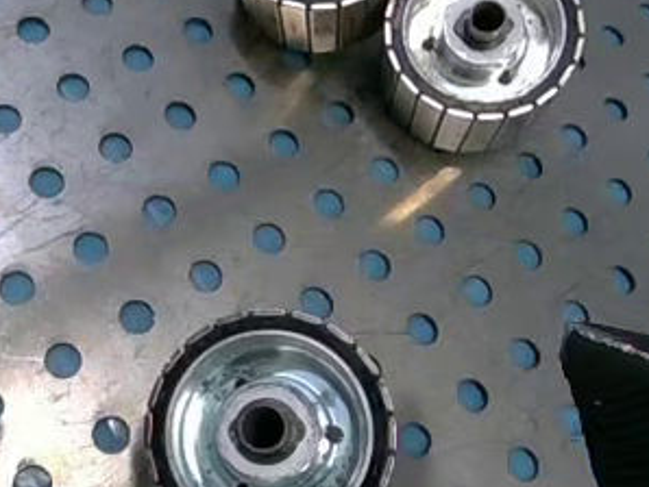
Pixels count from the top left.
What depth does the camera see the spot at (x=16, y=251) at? 14cm.
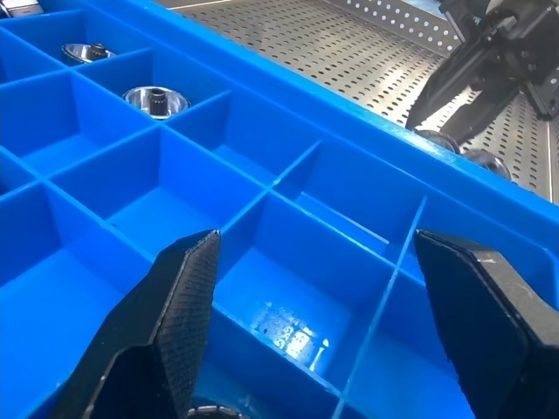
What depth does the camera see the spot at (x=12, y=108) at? 15cm.
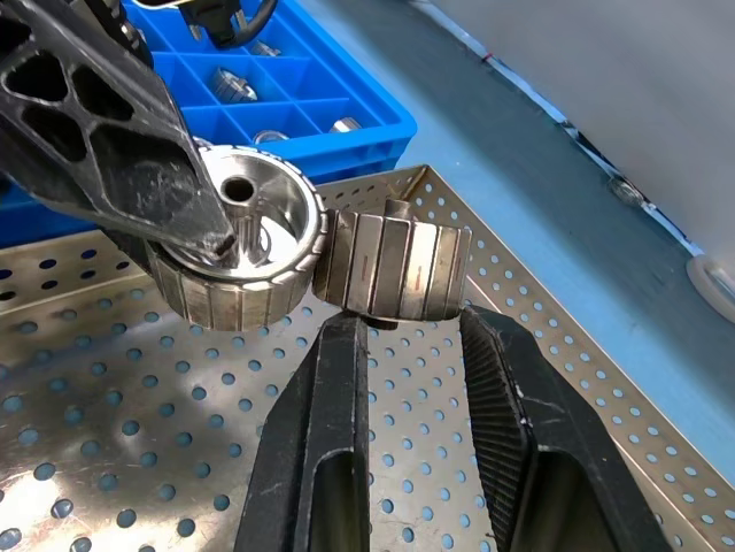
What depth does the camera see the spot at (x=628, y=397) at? 29cm.
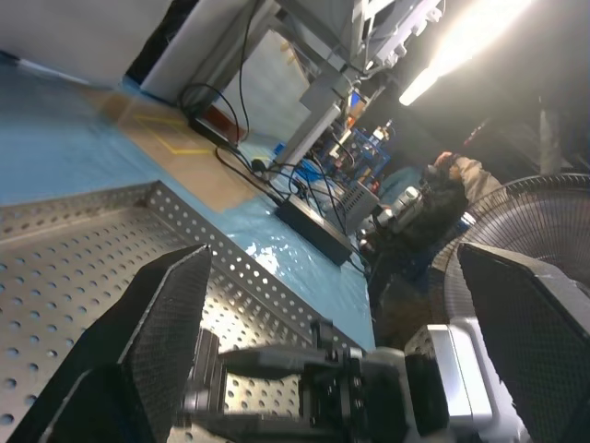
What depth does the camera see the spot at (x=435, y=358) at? 15cm.
